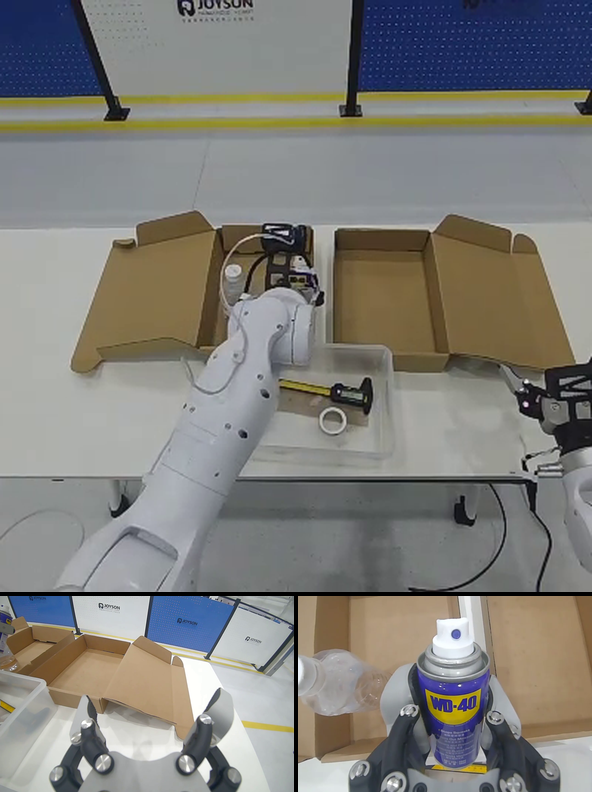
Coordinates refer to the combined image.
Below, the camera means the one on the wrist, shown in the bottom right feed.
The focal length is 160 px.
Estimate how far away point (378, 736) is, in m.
0.27
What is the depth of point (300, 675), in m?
0.10
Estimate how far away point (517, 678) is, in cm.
29.2
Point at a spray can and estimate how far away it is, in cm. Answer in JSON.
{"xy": [452, 681], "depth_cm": 8.8}
